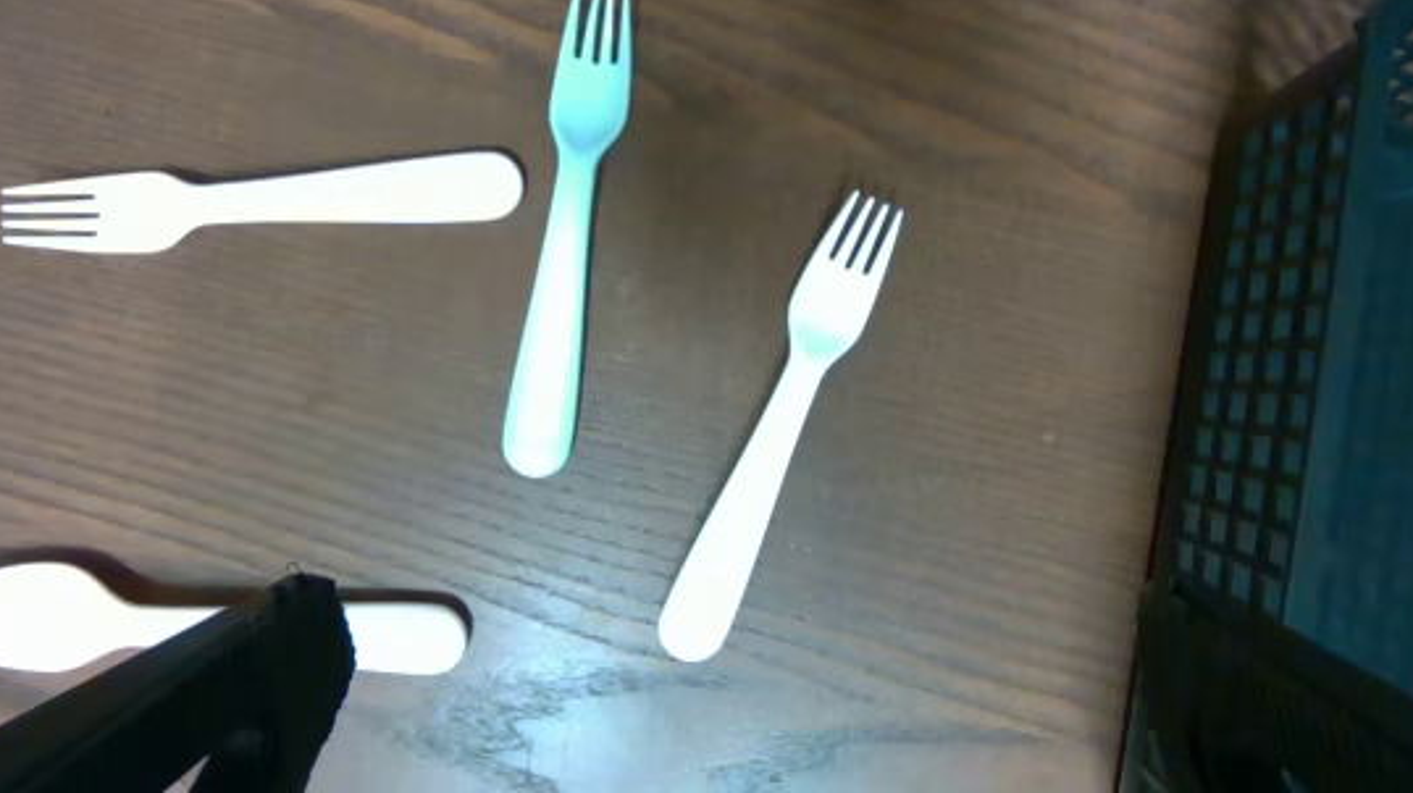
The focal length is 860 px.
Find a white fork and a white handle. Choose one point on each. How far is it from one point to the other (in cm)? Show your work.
White fork: at (135, 211), depth: about 27.5 cm
White handle: at (707, 592), depth: about 28.0 cm
Offset in the image plane: about 22.4 cm
Depth offset = 28.0 - 27.5 = 0.5 cm
Total distance = sqrt(offset in the image plane^2 + depth offset^2) = sqrt(22.4^2 + 0.5^2) = 22.4 cm
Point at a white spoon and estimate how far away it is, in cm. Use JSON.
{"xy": [30, 618], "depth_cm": 26.6}
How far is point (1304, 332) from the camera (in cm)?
22.3
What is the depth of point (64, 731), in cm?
6.1
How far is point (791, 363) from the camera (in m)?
0.284
